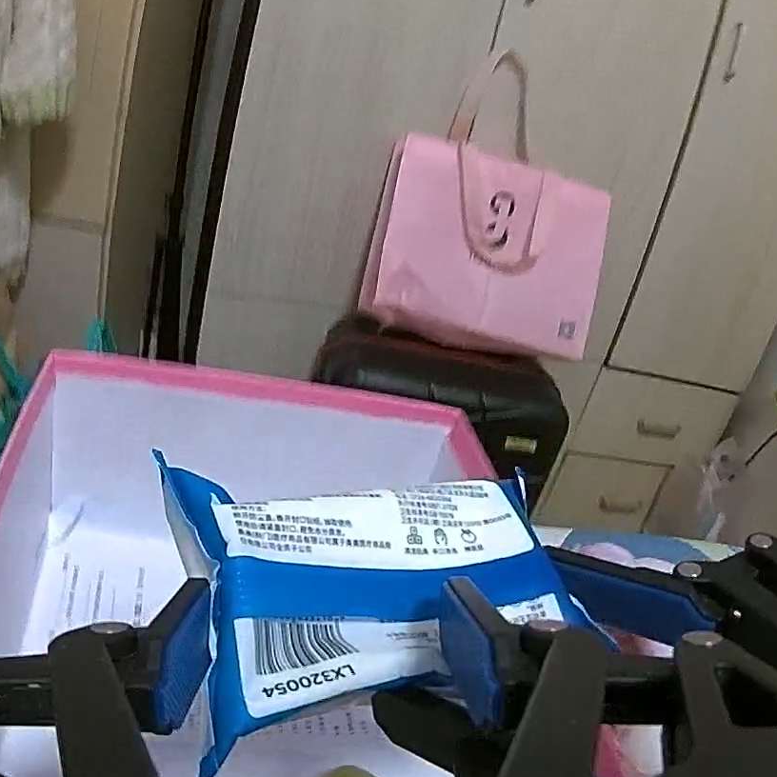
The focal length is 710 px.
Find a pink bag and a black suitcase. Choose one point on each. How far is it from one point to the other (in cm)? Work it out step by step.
Pink bag: pixel (483, 252), depth ≈ 91.5 cm
Black suitcase: pixel (514, 407), depth ≈ 93.3 cm
Gap across the image ≈ 21.1 cm
Depth gap = 93.3 − 91.5 = 1.8 cm
Straight-line distance = √(gap across the image² + depth gap²) = √(21.1² + 1.8²) = 21.2 cm
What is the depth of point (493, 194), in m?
0.91
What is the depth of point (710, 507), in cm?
118.7
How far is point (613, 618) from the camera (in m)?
0.18
